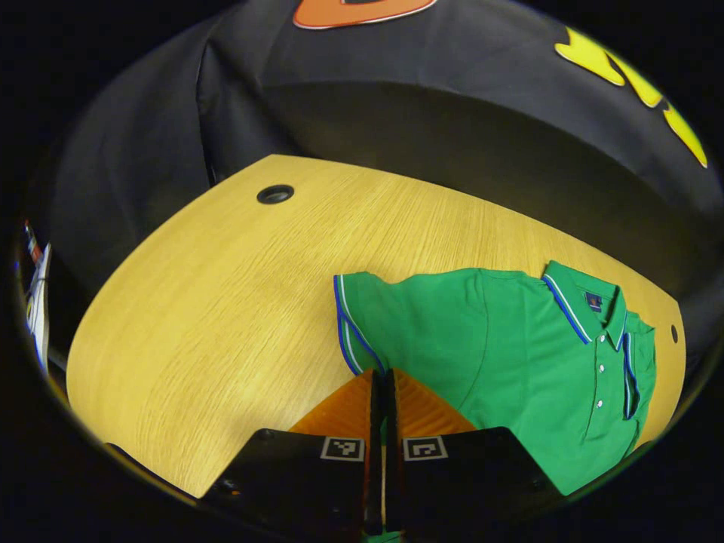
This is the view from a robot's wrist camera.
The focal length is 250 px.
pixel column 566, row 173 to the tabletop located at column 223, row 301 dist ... 0.41 m
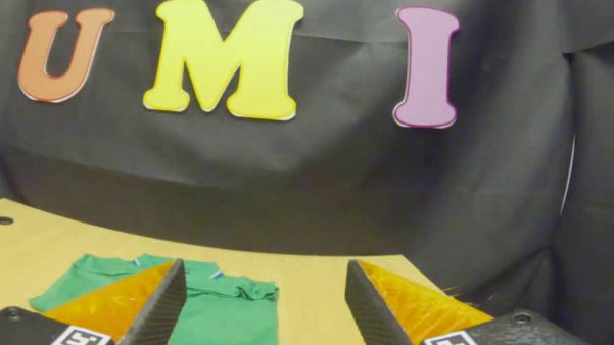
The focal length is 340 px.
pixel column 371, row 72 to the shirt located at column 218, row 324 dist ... 0.62 m
